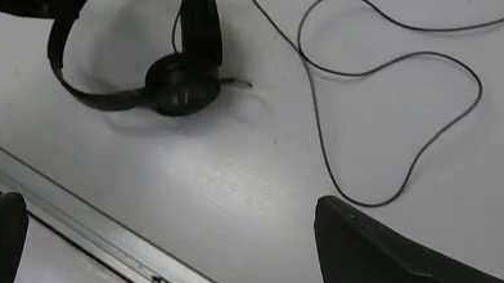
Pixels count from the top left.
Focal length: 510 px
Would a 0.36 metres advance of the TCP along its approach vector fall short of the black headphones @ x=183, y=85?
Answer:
no
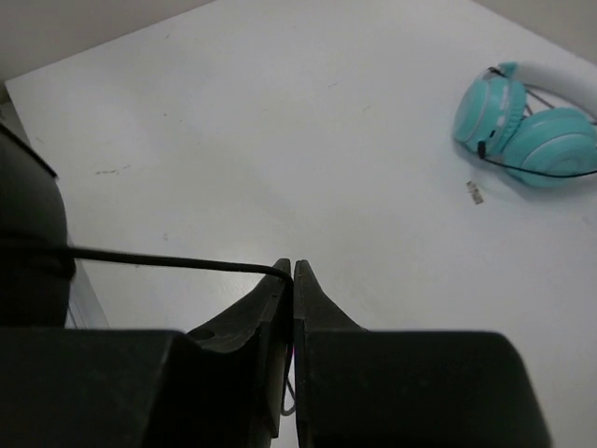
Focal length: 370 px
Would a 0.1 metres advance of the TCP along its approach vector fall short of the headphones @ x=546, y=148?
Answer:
yes
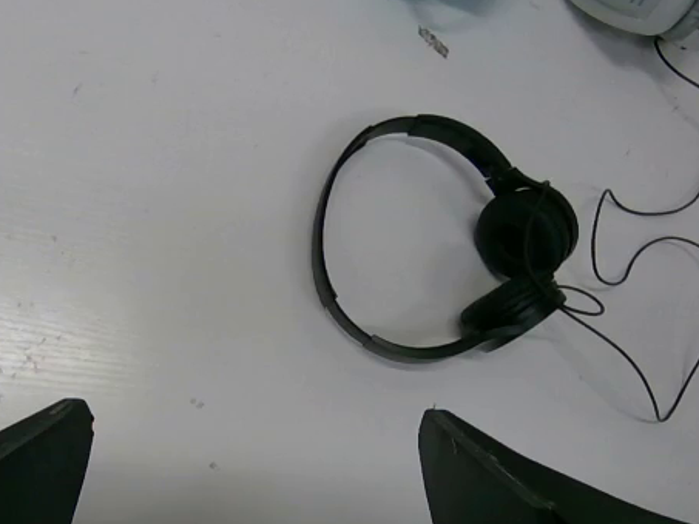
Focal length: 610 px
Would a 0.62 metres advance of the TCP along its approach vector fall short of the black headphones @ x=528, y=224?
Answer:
no
